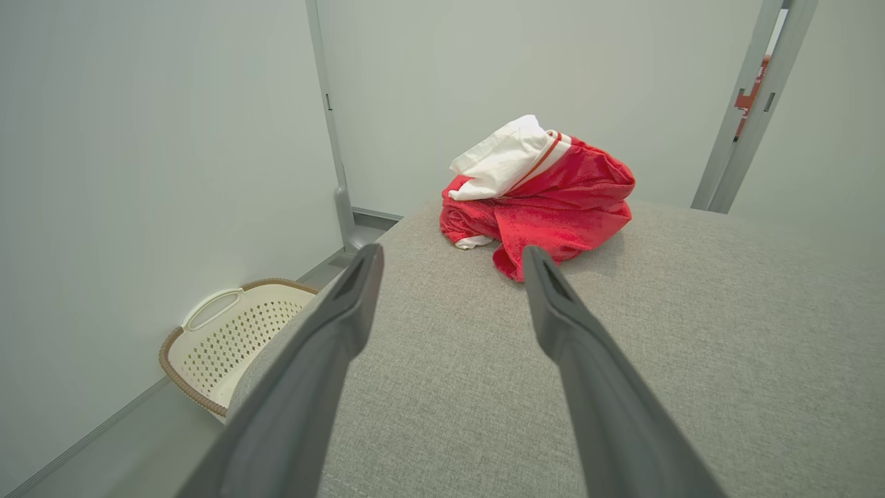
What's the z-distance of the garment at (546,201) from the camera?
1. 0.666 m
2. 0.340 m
2
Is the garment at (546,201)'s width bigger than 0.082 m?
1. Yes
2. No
1
